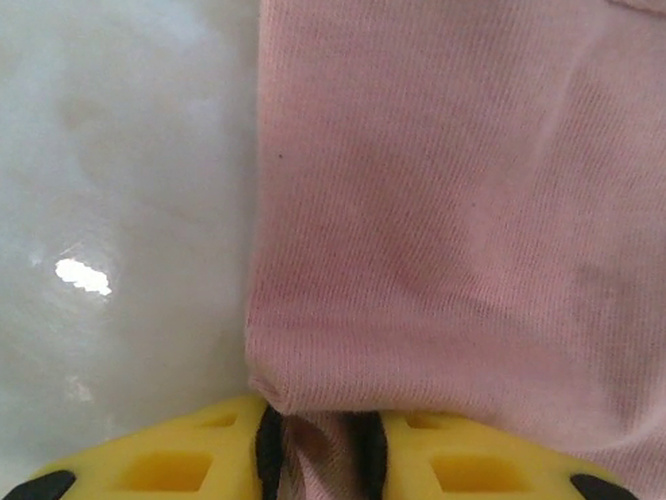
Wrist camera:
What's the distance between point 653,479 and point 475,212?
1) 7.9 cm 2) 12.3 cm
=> 1
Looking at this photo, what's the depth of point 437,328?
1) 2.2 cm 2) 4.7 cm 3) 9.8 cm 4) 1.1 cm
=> 3
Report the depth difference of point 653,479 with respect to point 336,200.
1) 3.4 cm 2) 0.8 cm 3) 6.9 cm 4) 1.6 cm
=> 1
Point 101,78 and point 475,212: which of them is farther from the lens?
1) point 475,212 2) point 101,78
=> 1
